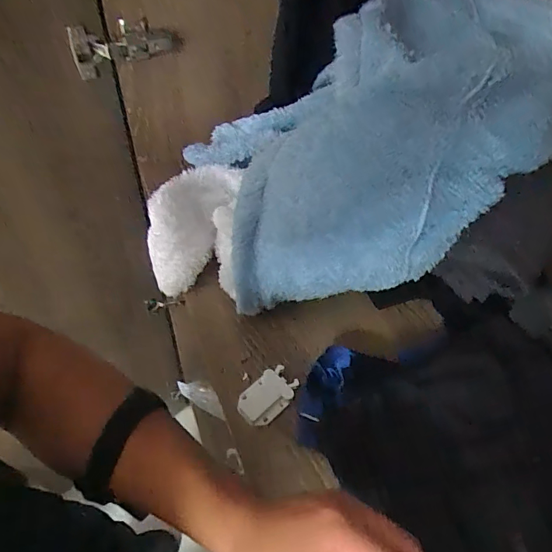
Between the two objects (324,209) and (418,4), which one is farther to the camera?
(418,4)

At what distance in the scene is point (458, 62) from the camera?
1.405 ft

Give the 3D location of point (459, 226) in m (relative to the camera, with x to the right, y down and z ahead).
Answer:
(0.190, -0.052, 0.467)

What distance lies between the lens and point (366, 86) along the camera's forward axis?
1.416ft

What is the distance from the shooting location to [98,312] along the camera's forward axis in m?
0.847

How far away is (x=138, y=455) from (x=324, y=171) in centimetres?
28.1

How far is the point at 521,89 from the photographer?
17.59 inches

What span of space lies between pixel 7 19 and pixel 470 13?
18.91 inches

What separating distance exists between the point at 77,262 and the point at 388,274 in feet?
1.681

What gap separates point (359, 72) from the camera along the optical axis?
17.71 inches

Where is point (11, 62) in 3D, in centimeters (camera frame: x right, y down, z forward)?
(-28.7, -23.3, 49.0)

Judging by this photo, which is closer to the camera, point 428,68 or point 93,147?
point 428,68

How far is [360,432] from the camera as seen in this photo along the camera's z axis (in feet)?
1.474

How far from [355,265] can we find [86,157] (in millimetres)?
424

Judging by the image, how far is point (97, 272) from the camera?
2.554ft

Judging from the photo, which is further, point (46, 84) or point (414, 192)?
point (46, 84)

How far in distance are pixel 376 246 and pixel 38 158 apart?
46.3cm

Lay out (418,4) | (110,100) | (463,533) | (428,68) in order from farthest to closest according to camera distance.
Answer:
(110,100) → (418,4) → (428,68) → (463,533)

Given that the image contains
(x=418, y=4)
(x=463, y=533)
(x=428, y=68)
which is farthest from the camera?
(x=418, y=4)

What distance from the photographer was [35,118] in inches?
22.04

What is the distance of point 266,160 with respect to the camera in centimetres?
45.1

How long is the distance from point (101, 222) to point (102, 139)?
0.134 m

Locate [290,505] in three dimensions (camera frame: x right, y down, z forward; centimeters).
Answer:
(1.0, 15.0, 29.5)
